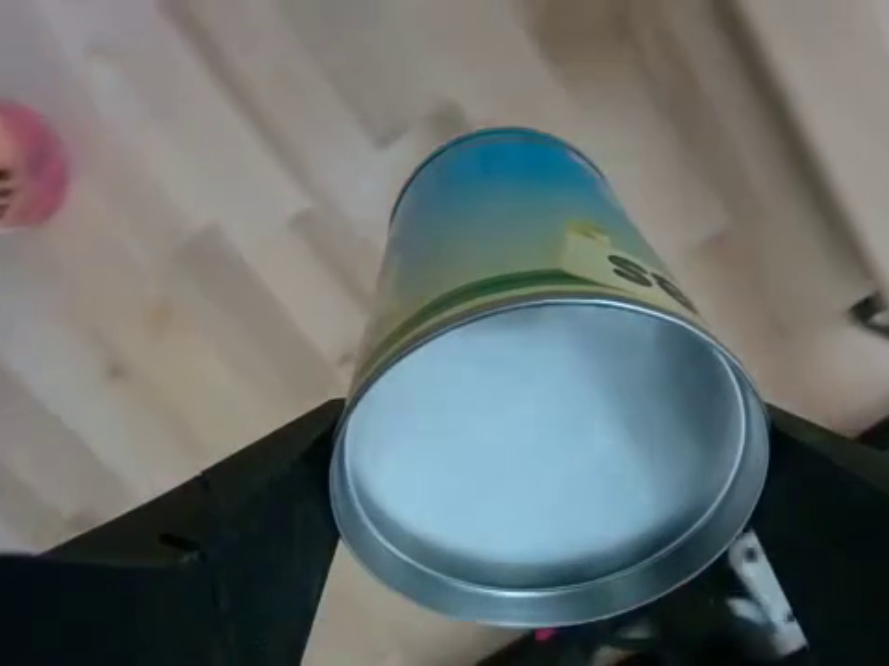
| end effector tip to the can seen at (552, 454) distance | 0.4 inches |
